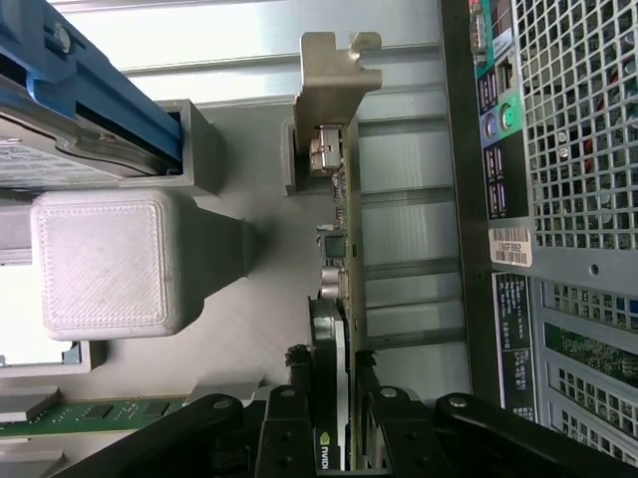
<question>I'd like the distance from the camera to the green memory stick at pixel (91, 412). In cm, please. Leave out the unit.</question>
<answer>19.9</answer>
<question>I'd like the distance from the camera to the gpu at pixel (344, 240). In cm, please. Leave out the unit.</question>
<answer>14.6</answer>
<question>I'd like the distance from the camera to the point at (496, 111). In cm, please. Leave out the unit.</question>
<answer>18.2</answer>
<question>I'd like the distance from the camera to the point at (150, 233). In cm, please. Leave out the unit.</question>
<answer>7.2</answer>
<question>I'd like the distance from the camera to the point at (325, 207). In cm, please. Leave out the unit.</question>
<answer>21.6</answer>
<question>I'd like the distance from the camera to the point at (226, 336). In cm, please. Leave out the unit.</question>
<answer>21.5</answer>
